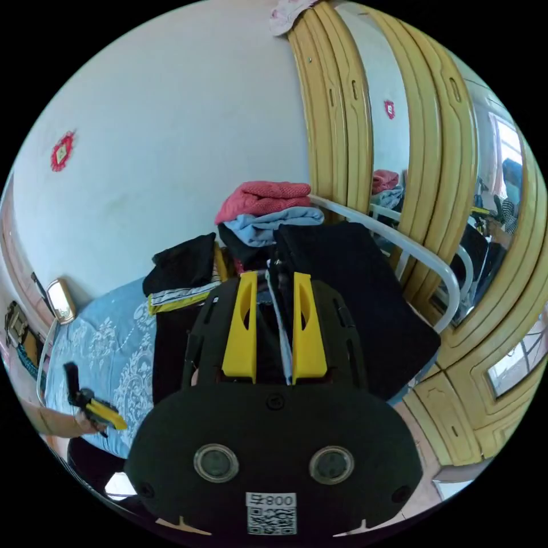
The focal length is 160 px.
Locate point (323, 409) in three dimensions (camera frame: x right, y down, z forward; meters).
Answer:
(0.015, 0.043, 0.042)

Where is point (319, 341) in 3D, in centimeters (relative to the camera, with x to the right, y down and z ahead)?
(2.0, 2.9, 7.2)

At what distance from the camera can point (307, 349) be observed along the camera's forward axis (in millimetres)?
69

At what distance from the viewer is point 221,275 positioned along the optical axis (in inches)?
18.50

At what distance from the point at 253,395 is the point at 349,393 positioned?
1.35 inches

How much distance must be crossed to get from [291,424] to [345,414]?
0.73 inches

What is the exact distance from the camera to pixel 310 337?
0.074m

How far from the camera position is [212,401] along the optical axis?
4.3cm

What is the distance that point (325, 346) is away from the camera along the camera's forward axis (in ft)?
0.228

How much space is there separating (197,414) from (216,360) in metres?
0.026

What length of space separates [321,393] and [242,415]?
0.090ft

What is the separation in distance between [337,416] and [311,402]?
0.010 metres

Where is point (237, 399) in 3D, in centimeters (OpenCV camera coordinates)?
(-1.3, 4.0, 4.5)

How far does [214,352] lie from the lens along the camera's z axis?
6.6cm

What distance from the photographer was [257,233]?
1.415ft

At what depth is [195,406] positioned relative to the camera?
0.134 ft

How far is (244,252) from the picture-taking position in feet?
1.510
